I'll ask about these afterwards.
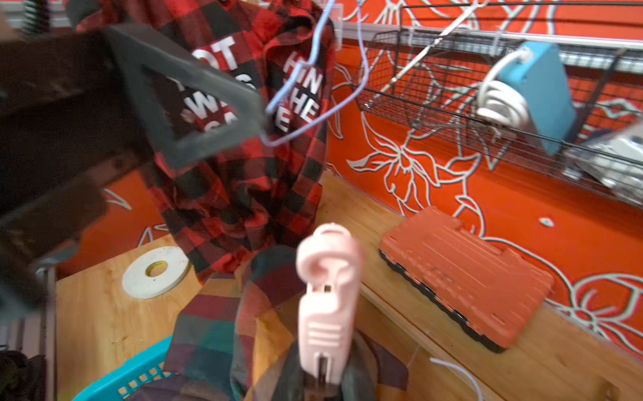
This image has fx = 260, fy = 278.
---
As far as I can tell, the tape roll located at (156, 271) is 54.8 centimetres from the camera.
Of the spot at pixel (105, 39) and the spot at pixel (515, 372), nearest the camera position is the spot at pixel (105, 39).
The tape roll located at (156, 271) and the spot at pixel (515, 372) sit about 67.6 centimetres from each other.
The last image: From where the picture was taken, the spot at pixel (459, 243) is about 53.2 centimetres away.
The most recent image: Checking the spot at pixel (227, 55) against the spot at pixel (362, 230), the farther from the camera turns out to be the spot at pixel (362, 230).
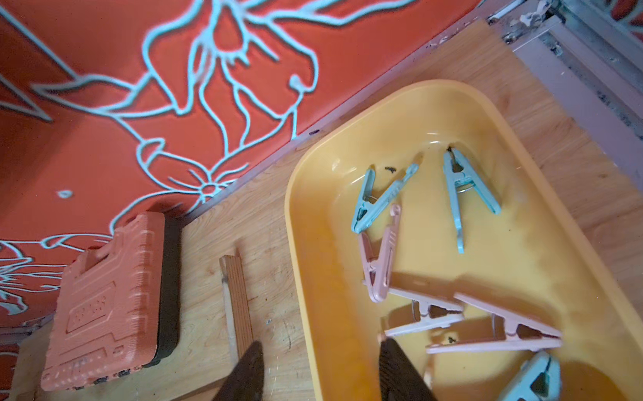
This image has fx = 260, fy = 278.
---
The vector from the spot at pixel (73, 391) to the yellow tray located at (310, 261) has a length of 56.0 centimetres.
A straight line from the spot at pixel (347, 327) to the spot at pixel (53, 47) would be 32.2 centimetres long.
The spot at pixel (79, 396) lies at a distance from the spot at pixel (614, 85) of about 77.9 centimetres.
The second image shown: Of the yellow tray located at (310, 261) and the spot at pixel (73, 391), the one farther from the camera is the spot at pixel (73, 391).
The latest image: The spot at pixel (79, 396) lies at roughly 43.8 centimetres from the camera.
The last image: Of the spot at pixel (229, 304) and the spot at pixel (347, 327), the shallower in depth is the spot at pixel (347, 327).
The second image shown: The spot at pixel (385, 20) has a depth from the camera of 26.3 centimetres.
